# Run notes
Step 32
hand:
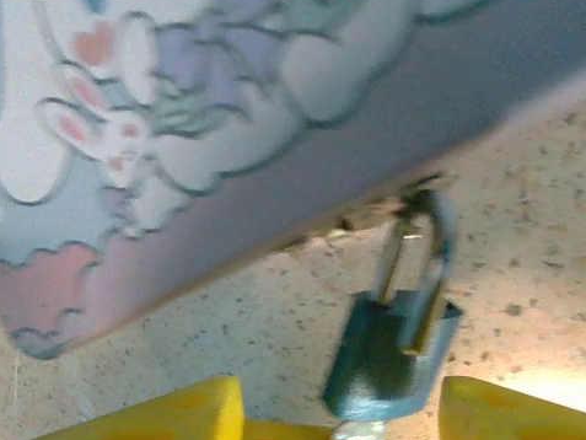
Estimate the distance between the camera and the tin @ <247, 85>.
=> about 58 mm
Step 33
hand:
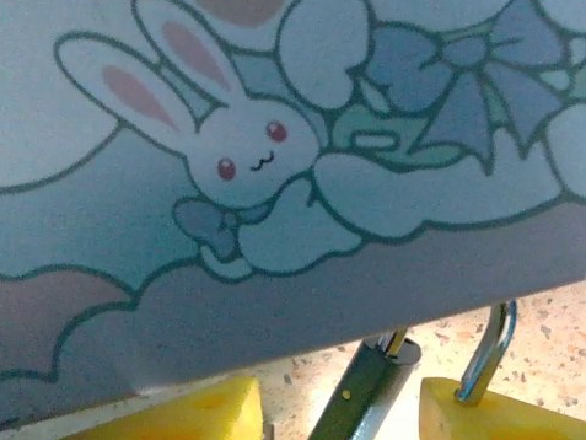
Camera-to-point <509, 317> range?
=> about 72 mm
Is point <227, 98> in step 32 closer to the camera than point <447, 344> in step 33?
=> yes
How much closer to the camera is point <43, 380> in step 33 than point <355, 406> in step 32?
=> 28 mm
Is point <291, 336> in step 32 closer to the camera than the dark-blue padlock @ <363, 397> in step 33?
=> no
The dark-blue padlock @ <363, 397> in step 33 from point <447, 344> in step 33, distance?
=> about 50 mm
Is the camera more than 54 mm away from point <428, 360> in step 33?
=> yes
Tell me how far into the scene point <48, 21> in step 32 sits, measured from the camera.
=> about 78 mm
